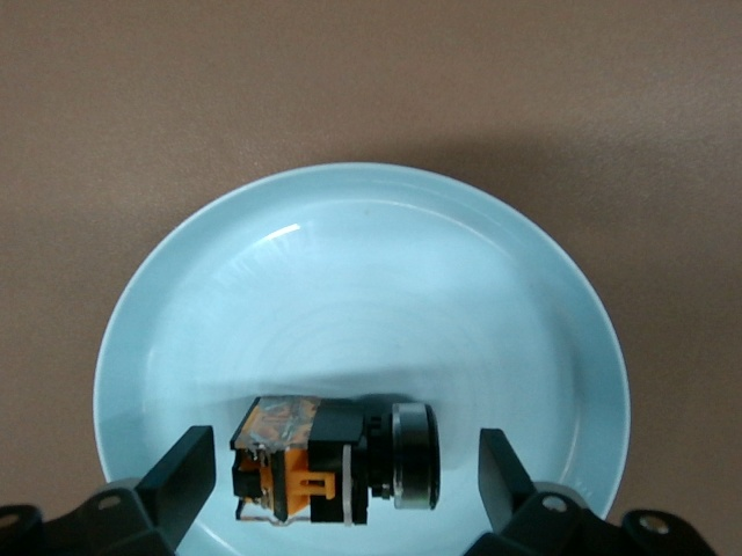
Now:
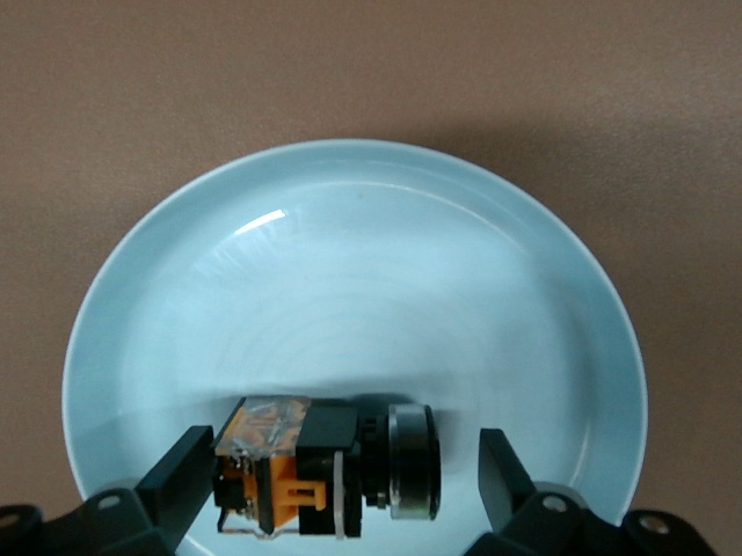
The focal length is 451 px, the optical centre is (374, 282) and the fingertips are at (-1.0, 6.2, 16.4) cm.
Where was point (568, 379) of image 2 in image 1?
[558, 381]
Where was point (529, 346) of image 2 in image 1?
[521, 351]
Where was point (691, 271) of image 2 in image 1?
[671, 281]
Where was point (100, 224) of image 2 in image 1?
[128, 237]
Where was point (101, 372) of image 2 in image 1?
[128, 373]
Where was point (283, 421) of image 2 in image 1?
[295, 418]
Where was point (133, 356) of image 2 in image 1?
[157, 358]
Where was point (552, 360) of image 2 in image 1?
[543, 363]
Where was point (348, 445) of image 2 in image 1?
[356, 440]
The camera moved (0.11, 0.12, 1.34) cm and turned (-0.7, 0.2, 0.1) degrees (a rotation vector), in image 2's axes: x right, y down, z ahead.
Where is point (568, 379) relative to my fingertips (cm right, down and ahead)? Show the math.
Same point in image 1: (558, 381)
Lens distortion: small, but the shift is too small to rely on once the turn is undone
Depth ≈ 14.9 cm
Right of the camera = (x - centre x) × depth / focal length = (568 - 374) × 14.9 / 451 = 6.4 cm
Down from the camera = (y - centre y) × depth / focal length = (379 - 282) × 14.9 / 451 = 3.2 cm
Offset = (right, down, depth) - fingertips = (6.4, 3.2, 14.9) - (-1.0, 6.2, 16.4) = (7.4, -3.0, -1.5) cm
Is that point where the fingertips would close? no
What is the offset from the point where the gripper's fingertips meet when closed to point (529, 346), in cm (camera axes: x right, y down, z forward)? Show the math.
Same point in image 1: (521, 351)
Lens distortion: small
With the camera's turn undone = (521, 351) rotated by (0.7, -0.2, -0.1) degrees = (519, 345)
Parallax in x = 519 - 529 = -10 px
Pixels from centre = 519 - 374 = 145 px
Depth = (focal length × move right - pixels from centre × move ahead) / parallax = (451 × 0.11 - 145 × 1.34) / (-10) = (49.61 - 194.3) / (-10) = -144.69 / (-10) = 14.5 cm
Right of the camera = (x - centre x) × depth / focal length = (529 - 374) × 14.5 / 451 = 5.0 cm
Down from the camera = (y - centre y) × depth / focal length = (346 - 282) × 14.5 / 451 = 2.1 cm
Offset = (right, down, depth) - fingertips = (5.0, 2.1, 14.5) - (-1.0, 6.2, 16.4) = (6.0, -4.1, -1.9) cm
Is that point where the fingertips would close? no
